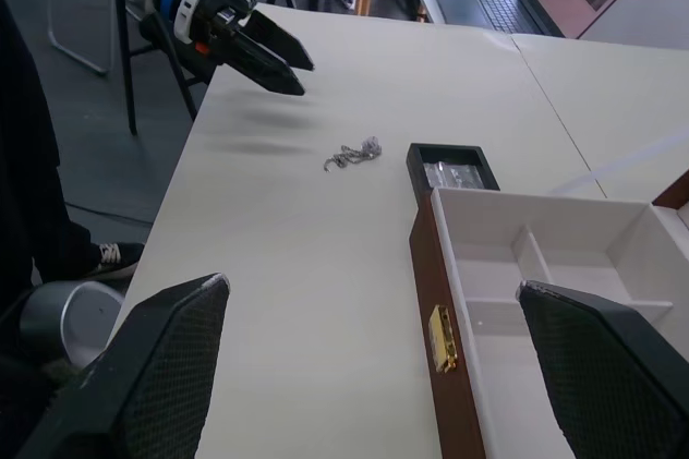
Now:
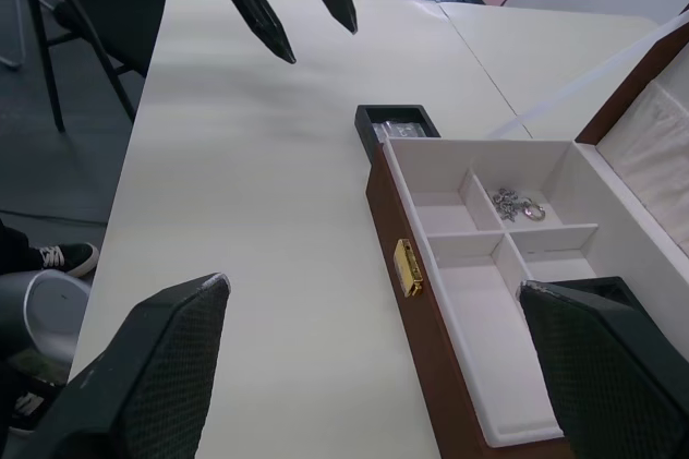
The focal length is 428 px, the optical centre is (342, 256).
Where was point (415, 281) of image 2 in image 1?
[449, 357]
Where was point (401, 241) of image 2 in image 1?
[439, 307]
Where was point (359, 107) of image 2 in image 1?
[412, 145]
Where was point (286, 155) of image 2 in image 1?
[329, 191]
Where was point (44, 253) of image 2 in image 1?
[103, 249]
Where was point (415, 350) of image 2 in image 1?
[442, 431]
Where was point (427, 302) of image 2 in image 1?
[460, 384]
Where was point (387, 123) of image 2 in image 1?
[440, 164]
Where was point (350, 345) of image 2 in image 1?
[370, 414]
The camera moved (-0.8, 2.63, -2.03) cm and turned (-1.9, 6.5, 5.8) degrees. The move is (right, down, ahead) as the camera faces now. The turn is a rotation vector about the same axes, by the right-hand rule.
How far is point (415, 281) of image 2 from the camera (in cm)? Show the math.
Same point in image 1: (449, 357)
Lens distortion: small
Corrected for the turn = (449, 357) rotated by (1.9, -6.5, -5.8) degrees = (407, 331)
Parallax in y = 331 - 281 = 50 px
Pixels from centre = 331 - 256 = 75 px
Depth = (focal length × move down - pixels from centre × move ahead) / parallax = (428 × 2.63 - 75 × (-2.03)) / 50 = (1125.64 - (-152.25)) / 50 = 1277.89 / 50 = 25.6 cm
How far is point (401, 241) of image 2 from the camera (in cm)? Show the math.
Same point in image 1: (439, 307)
Lens distortion: small
Corrected for the turn = (439, 307) rotated by (1.9, -6.5, -5.8) degrees = (393, 284)
Parallax in y = 284 - 241 = 43 px
Pixels from centre = 284 - 256 = 28 px
Depth = (focal length × move down - pixels from centre × move ahead) / parallax = (428 × 2.63 - 28 × (-2.03)) / 43 = (1125.64 - (-56.84)) / 43 = 1182.48 / 43 = 27.5 cm
